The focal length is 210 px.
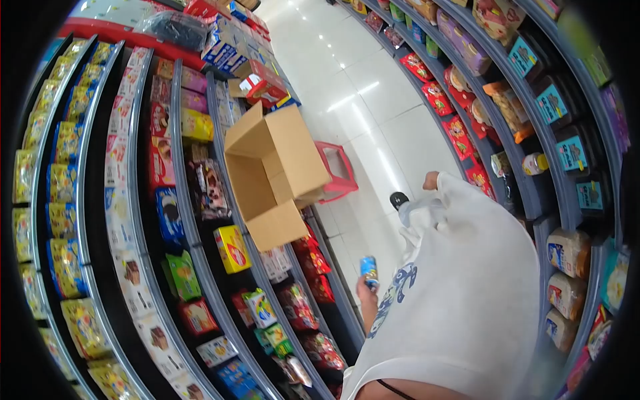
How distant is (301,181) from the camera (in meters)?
0.790

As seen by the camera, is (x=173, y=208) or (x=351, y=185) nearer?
(x=173, y=208)

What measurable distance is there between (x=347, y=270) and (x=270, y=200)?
2.648ft

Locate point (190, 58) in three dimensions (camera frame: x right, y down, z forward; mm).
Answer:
(-979, -1026, 982)

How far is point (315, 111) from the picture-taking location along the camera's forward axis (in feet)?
5.218

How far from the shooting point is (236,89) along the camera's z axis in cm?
130.4

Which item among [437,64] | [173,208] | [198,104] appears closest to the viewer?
[173,208]

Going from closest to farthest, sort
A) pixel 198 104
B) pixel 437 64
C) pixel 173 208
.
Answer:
pixel 173 208 < pixel 437 64 < pixel 198 104

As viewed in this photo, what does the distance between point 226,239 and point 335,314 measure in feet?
3.481

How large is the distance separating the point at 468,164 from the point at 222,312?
1.473 meters

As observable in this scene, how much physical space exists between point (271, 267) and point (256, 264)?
0.112m

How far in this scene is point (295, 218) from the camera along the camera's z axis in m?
0.779

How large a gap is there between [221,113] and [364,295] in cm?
135.8

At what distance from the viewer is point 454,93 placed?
731mm

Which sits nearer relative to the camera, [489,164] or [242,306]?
[489,164]

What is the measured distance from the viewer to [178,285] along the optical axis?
1.987 feet

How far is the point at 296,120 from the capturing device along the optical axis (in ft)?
2.610

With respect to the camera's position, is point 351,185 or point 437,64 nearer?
point 437,64

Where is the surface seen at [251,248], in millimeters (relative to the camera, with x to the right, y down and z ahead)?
(-361, 240, 942)

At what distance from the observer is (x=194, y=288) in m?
0.654

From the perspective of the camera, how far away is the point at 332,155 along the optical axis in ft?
5.007

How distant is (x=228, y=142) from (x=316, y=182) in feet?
1.748

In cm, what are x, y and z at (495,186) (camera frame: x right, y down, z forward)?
(80.0, -6.4, 71.5)
